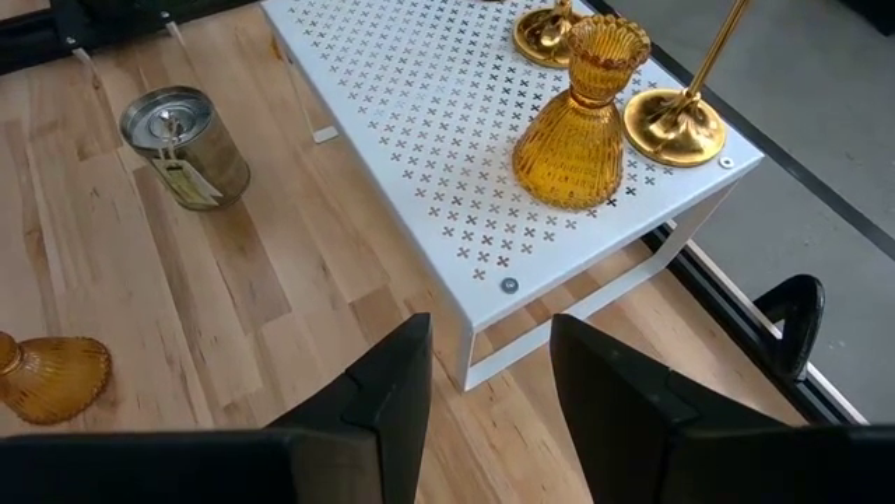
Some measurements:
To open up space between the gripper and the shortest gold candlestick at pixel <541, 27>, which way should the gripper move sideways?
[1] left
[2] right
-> 1
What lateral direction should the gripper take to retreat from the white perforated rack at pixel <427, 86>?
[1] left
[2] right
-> 2
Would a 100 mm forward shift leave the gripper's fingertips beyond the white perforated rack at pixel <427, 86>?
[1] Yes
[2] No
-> 2
